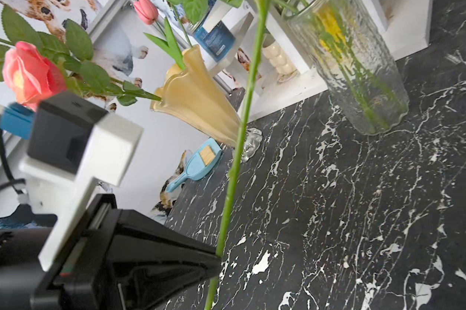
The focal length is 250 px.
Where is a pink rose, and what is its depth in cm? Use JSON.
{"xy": [32, 75], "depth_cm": 28.7}
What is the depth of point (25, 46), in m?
0.297
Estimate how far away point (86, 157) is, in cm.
13.7
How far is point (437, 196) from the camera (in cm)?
26.5
